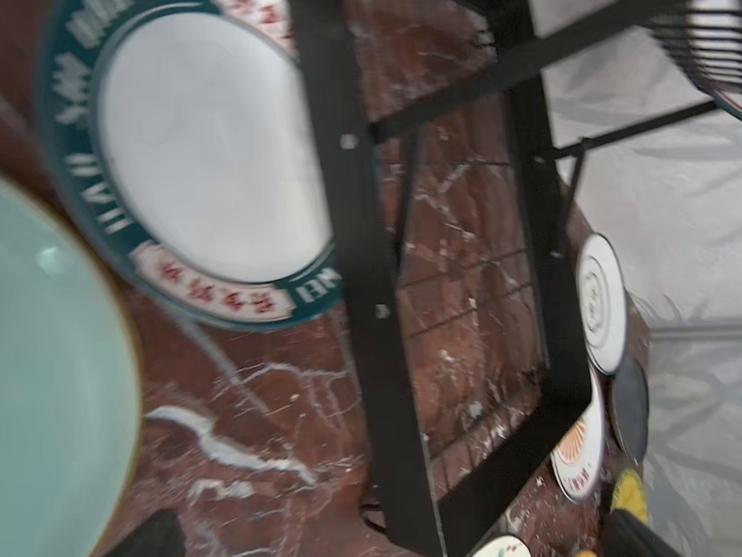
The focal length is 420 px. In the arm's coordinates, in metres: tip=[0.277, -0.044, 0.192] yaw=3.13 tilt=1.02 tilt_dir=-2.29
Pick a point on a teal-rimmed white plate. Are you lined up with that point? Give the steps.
Teal-rimmed white plate: at (176, 130)
Where the gripper would land if it went straight down: (141, 460)
Offset right in the image ≈ -0.009 m (measured in the arm's xy plane; from this camera angle, the point appears right of the landing spot)
Offset up in the image ≈ 0.162 m
Image right, in the arm's axes = (cos(yaw), sin(yaw)) = (cos(3.13), sin(3.13)) = (-1.000, 0.012)
Image up, in the arm's axes = (-sin(yaw), cos(yaw)) = (-0.012, -1.000)
Move = offset right · image right + offset up · image up = -0.009 · (-1.000, 0.012) + 0.162 · (-0.012, -1.000) = (0.007, -0.162) m
New position = tip + move = (0.277, -0.044) + (0.007, -0.162) = (0.284, -0.206) m
Length of the move = √(0.007² + (-0.162)²) = 0.162 m
Lined up (within 0.02 m)? 0.162 ≥ 0.02, so no
